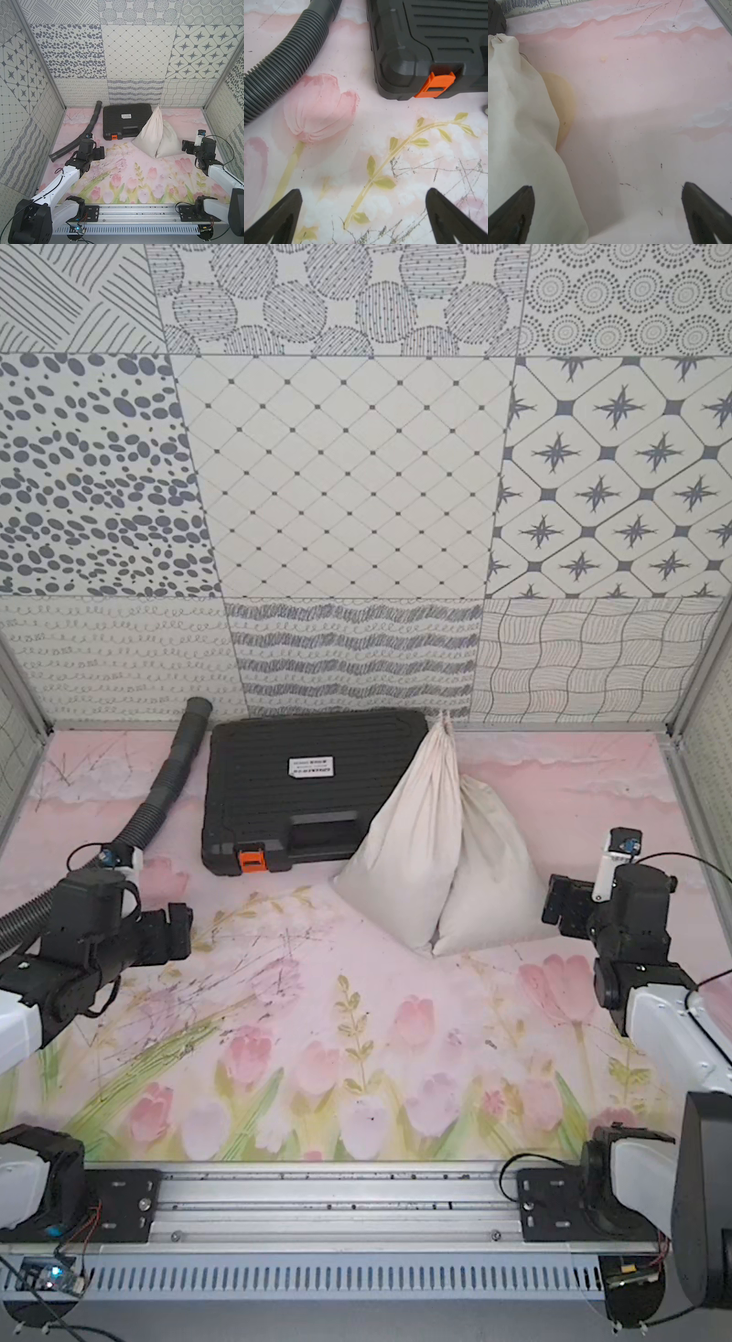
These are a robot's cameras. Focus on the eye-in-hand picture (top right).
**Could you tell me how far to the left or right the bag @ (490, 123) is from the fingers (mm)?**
left by 94

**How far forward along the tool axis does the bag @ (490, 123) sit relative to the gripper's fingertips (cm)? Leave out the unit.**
4.5

